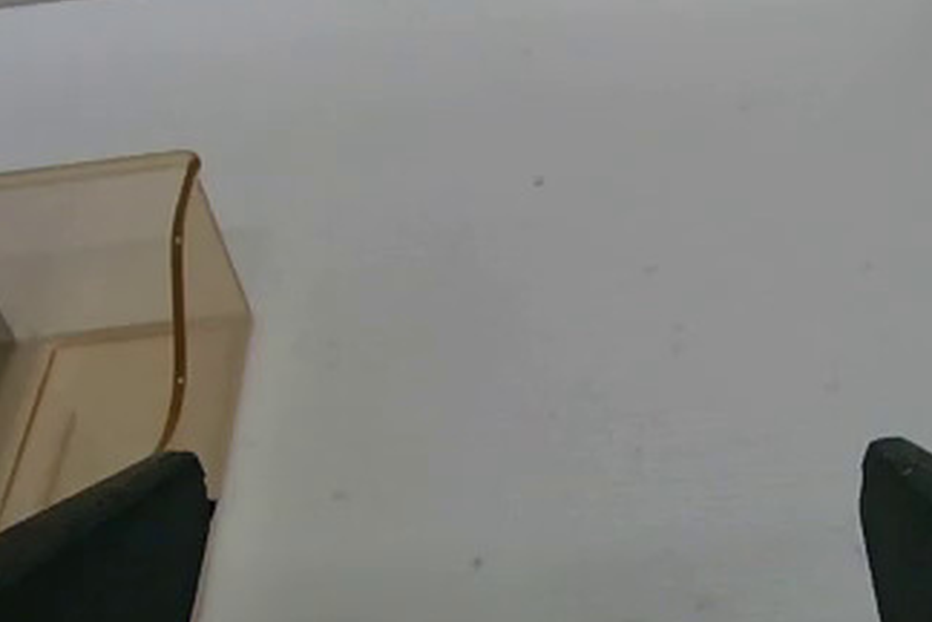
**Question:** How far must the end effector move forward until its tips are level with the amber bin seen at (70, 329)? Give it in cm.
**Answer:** 15.5 cm

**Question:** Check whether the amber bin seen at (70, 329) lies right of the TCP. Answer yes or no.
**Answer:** no

